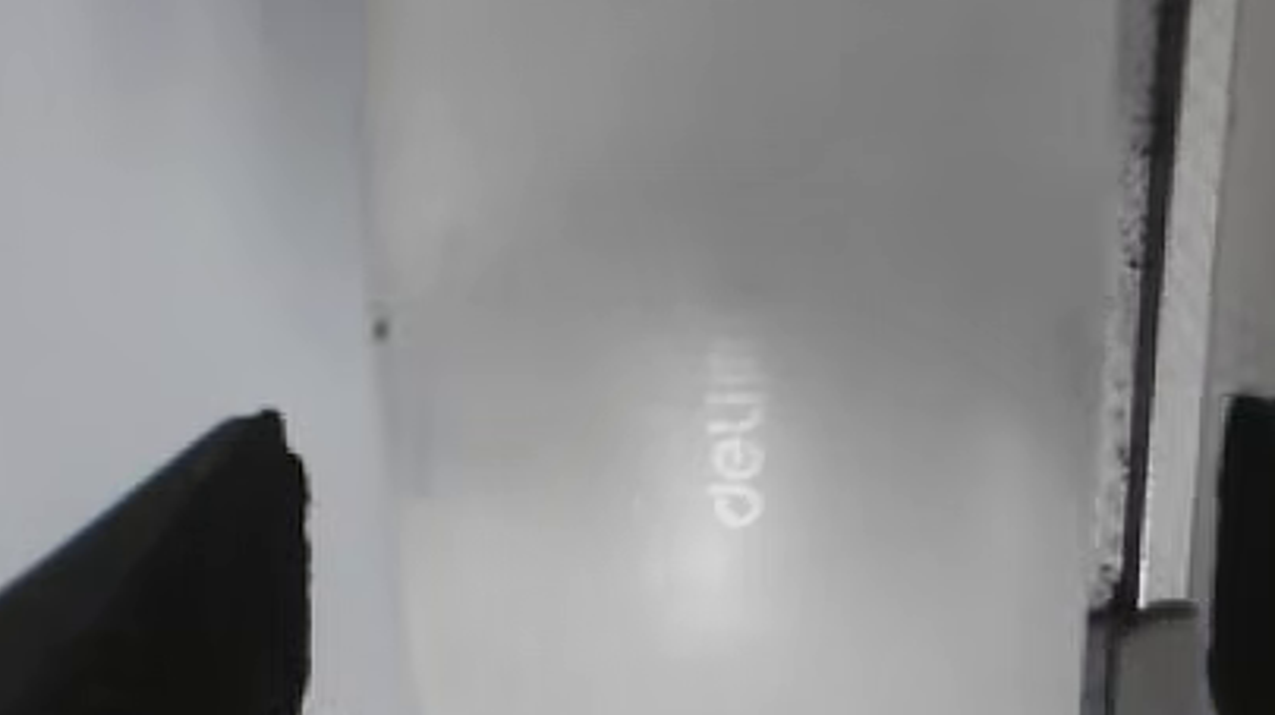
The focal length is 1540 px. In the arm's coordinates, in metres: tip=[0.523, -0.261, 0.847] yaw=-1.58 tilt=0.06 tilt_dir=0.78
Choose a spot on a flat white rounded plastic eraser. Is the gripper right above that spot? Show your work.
Flat white rounded plastic eraser: at (735, 250)
Where the gripper would land: (761, 402)
Gap right in the image ≈ -0.002 m
Gap up in the image ≈ 0.014 m
Image right, in the arm's axes = (cos(yaw), sin(yaw)) = (cos(-1.58), sin(-1.58)) = (-0.009, -1.000)
Image up, in the arm's axes = (-sin(yaw), cos(yaw)) = (1.000, -0.009)
Move = gap right × image right + gap up × image up = -0.002 × (-0.009, -1.000) + 0.014 × (1.000, -0.009) = (0.014, 0.002) m
New position = tip + move = (0.523, -0.261) + (0.014, 0.002) = (0.537, -0.259) m
Length of the move = √(0.014² + 0.002²) = 0.014 m
Lined up (within 0.02 m)? 0.014 < 0.02, so yes
